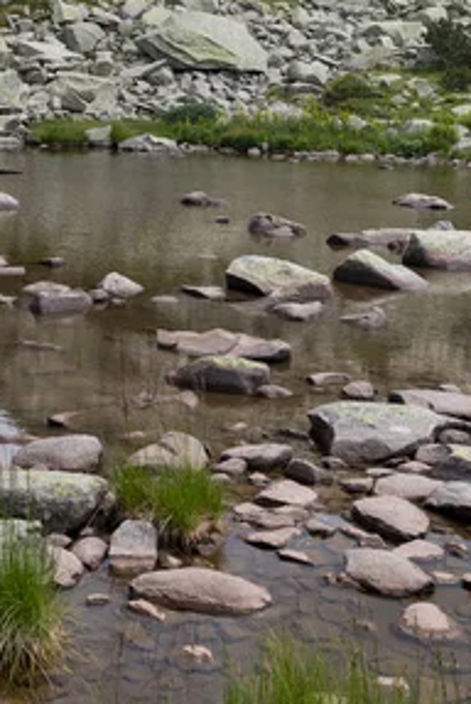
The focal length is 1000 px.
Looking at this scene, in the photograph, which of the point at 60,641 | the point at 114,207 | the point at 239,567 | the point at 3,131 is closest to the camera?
the point at 60,641

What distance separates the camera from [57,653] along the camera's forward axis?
4688mm

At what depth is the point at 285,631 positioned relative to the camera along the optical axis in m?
4.94

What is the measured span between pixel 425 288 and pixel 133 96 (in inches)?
978

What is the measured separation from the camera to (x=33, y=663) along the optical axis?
4588mm

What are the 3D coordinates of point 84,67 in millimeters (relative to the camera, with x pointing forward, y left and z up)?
(37180, 5804, 10964)

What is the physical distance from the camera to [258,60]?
38980mm

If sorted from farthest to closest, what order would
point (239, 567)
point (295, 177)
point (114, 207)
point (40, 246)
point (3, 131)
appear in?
point (3, 131)
point (295, 177)
point (114, 207)
point (40, 246)
point (239, 567)

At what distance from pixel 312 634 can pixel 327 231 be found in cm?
1337

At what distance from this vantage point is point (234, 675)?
4.00m

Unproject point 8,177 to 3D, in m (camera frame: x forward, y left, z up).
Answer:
(22.76, 5.32, 4.07)

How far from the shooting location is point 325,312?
12.2 meters

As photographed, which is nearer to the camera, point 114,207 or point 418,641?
point 418,641

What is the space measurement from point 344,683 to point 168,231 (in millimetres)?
13149

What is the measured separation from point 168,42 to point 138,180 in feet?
52.9

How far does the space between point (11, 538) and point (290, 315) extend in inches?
286

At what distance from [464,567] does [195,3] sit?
3873 cm

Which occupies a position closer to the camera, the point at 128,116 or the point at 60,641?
the point at 60,641

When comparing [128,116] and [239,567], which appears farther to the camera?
[128,116]

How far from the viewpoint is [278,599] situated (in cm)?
540

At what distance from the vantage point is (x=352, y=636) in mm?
5048

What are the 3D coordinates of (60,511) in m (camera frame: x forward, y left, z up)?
(5.93, 1.03, -0.92)

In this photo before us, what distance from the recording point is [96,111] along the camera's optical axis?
114 ft
